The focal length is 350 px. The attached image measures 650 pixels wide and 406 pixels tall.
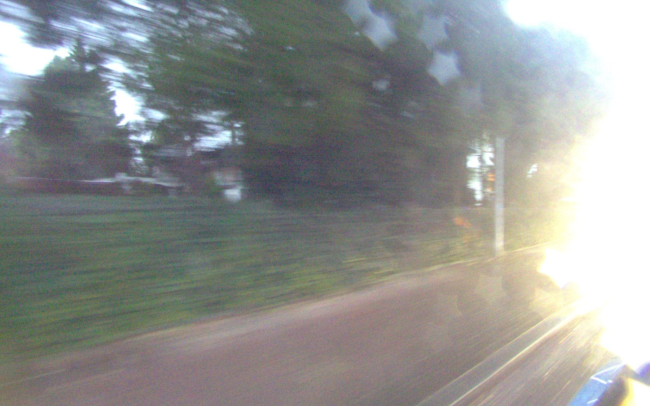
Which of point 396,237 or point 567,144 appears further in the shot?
point 567,144

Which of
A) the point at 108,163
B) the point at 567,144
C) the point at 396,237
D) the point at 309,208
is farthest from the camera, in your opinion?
the point at 567,144

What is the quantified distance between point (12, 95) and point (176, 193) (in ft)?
11.5

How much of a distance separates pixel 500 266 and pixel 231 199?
6478 millimetres

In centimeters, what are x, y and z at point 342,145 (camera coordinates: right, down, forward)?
(25, -82, 524)

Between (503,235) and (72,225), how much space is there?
942 centimetres

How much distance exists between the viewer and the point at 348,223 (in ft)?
18.0

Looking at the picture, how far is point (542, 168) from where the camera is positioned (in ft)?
34.8

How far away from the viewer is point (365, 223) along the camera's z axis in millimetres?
5718

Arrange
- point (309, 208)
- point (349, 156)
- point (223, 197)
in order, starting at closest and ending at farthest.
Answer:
point (223, 197) → point (309, 208) → point (349, 156)

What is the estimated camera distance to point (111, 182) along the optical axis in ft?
29.4

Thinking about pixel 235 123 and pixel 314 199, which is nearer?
pixel 235 123

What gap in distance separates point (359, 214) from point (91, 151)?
6.60 metres

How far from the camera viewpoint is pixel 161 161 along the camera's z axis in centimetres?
891

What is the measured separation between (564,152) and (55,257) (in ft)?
35.7

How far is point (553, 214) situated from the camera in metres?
11.9

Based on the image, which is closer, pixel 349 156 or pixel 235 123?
pixel 235 123

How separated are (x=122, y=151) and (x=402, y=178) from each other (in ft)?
24.1

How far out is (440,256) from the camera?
723 cm

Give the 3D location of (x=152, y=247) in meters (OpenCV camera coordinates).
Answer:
(-1.69, 0.42, 3.42)

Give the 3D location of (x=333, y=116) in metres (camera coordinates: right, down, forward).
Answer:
(0.10, -0.93, 3.96)

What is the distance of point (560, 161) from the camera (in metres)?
9.65

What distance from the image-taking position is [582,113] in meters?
9.29
